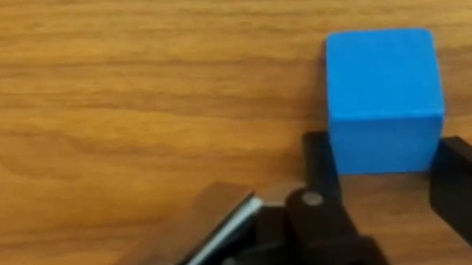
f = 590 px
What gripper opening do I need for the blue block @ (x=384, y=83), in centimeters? Best guess: 3.0 cm.
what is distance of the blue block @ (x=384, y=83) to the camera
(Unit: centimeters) Close to 15.5 cm.
